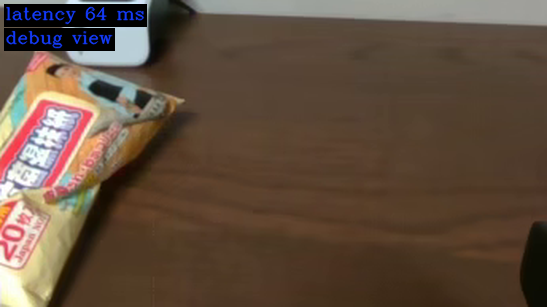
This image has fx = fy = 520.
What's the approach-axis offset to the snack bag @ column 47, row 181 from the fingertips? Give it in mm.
188
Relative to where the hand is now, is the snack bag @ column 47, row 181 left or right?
left
